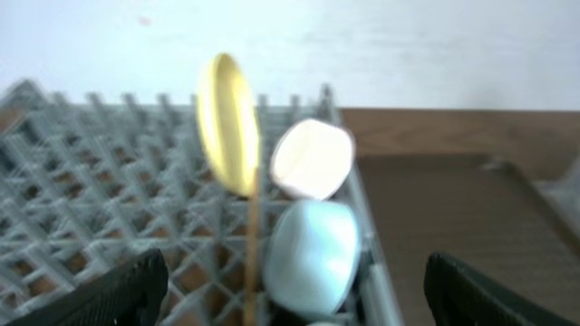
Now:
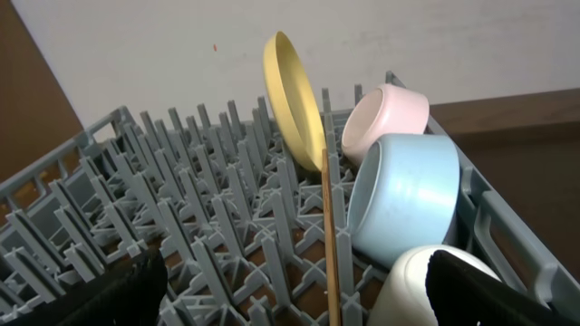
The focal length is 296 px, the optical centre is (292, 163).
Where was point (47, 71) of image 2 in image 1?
out of view
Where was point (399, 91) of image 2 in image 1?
[323, 136]
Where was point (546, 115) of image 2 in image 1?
[447, 139]
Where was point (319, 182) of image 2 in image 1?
[248, 202]
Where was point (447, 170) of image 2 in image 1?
[346, 258]
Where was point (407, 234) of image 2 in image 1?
[309, 302]
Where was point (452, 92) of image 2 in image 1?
[380, 101]
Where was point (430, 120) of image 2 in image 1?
[349, 169]
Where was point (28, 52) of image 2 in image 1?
out of view
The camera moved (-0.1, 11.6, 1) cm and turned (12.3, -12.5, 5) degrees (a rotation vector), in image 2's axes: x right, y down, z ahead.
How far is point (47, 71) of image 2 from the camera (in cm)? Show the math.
Same point in image 1: out of view, so can't triangulate
Estimated depth ≈ 57.5 cm
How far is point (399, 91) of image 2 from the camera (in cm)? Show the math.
Same point in image 1: (323, 136)
Lens distortion: small
Without the rotation = (323, 136) rotated by (-12.3, 12.5, -5) degrees = (391, 195)
Shift in y = 195 − 91 = 104 px
Pixels from centre = 195 − 163 = 32 px
Depth = (focal length × move down − pixels from centre × move ahead) / shift = (296 × 11.6 − 32 × 1) / 104 = (3433.6 − 32) / 104 = 3401.6 / 104 = 32.7 cm
